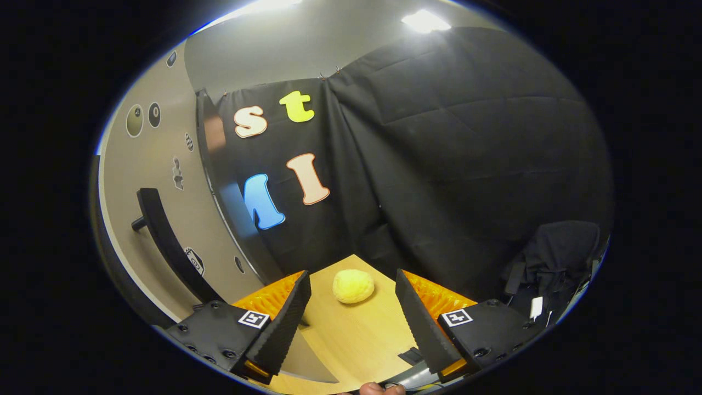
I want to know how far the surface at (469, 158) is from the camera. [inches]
21.4 in.

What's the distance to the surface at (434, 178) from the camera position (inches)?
27.0 in.

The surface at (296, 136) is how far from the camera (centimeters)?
92.3 cm.

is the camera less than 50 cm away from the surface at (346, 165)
Nope.

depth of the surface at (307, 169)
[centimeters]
93.4 cm.

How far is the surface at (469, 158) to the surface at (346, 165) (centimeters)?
66.1 cm.

